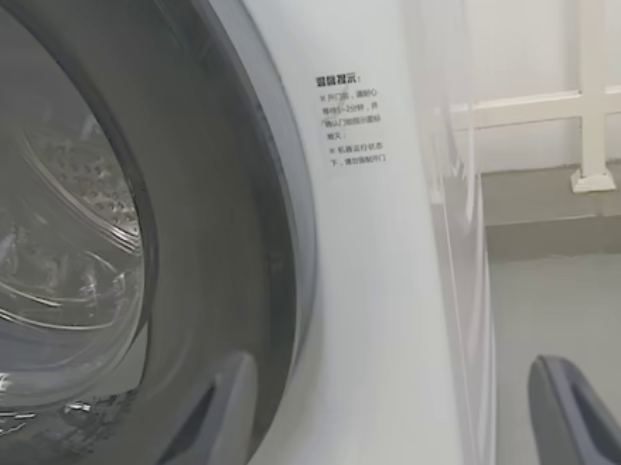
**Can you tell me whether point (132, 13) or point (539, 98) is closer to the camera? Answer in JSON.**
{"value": "point (132, 13)"}

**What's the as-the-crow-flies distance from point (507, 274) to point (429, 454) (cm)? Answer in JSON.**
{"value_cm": 76.6}

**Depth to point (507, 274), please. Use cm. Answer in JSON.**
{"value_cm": 114.6}

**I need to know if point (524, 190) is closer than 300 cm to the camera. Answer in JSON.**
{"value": true}

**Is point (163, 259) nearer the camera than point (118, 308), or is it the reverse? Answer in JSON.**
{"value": "point (163, 259)"}

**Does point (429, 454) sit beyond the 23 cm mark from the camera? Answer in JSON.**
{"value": true}

